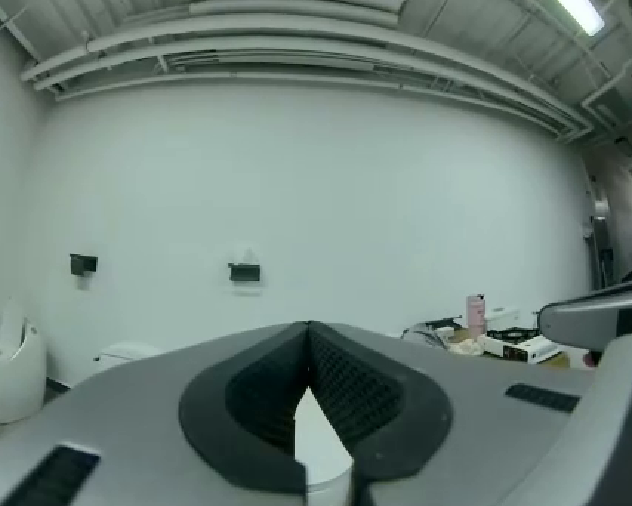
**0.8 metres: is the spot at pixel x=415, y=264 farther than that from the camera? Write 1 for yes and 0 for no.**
1

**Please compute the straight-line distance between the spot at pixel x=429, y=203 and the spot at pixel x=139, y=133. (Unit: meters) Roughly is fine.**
2.3 metres

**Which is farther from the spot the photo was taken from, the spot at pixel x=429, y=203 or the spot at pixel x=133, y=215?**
the spot at pixel x=429, y=203

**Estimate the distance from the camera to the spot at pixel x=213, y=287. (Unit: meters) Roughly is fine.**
1.3 metres

